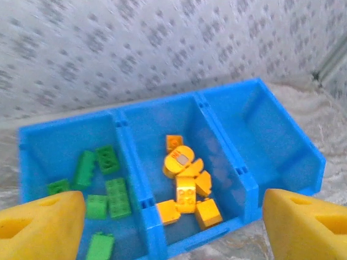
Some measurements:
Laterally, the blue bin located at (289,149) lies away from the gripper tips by 22.5 cm right.
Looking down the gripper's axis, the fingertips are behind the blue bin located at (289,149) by 31.7 cm.
